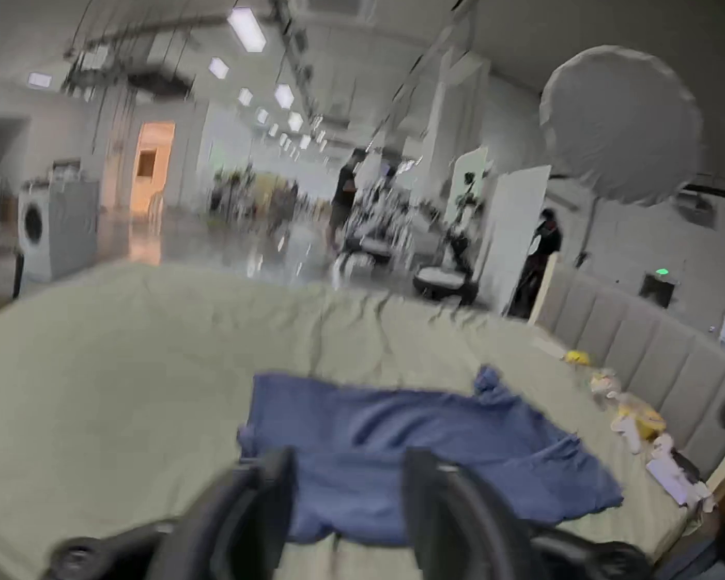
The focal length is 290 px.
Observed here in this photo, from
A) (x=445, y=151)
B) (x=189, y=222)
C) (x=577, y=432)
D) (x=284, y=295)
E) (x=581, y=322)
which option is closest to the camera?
(x=577, y=432)

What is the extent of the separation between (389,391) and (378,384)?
0.118 ft

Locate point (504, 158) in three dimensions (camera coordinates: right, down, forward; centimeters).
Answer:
(343.2, -324.8, 623.0)

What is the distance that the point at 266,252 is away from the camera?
13.019 ft

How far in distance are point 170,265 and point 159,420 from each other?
829 millimetres

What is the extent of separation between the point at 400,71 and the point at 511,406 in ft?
26.59

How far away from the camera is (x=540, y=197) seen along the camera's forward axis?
8.431 feet

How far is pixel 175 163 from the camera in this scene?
5.68 m

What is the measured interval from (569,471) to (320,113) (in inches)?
325.24

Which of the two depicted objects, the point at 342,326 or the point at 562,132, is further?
the point at 562,132

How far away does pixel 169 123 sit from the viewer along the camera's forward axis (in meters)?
5.38

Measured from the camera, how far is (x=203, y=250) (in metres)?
3.34

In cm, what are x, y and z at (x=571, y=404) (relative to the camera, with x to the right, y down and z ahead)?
(58.8, 29.9, 64.3)

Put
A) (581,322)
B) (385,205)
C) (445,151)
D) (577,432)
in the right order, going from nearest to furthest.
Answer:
(577,432), (581,322), (385,205), (445,151)

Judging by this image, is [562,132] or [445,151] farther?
[445,151]

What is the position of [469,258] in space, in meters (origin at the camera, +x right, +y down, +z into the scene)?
(1.532, -0.468, 4.055)

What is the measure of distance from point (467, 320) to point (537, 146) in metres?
7.49

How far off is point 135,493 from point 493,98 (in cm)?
817.3

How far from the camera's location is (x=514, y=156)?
6.21 meters

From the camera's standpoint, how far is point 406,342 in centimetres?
78.6

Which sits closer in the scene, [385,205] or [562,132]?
[562,132]

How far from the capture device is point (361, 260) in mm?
3753

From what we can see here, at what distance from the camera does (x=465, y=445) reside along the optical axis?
1.397ft
